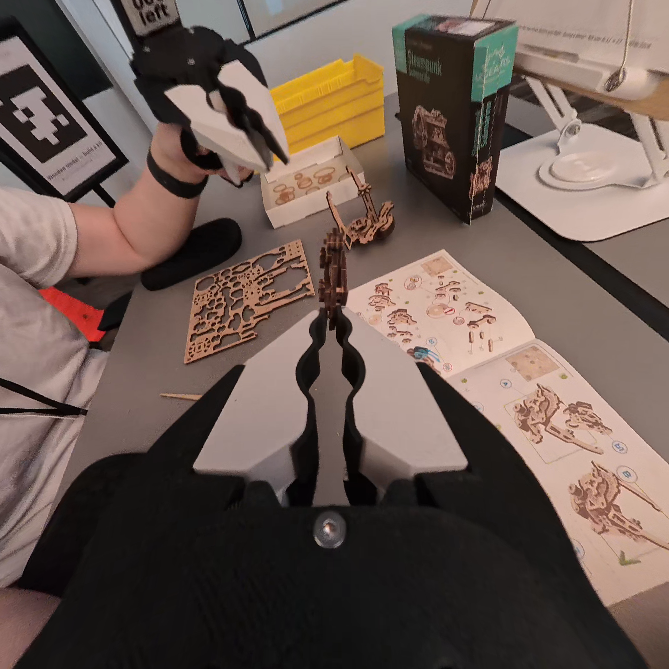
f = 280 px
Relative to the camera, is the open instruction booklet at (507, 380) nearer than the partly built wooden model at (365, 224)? yes
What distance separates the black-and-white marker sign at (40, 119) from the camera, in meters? It's 0.685m away.
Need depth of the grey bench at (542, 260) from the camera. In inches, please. It's about 11.6in away.
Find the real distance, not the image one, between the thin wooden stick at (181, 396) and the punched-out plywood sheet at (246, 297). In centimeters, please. approx 15.0cm
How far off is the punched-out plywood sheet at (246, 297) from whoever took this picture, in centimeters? The punched-out plywood sheet at (246, 297) sits about 38.7cm away.
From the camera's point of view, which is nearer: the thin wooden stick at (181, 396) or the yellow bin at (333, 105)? I'd say the thin wooden stick.
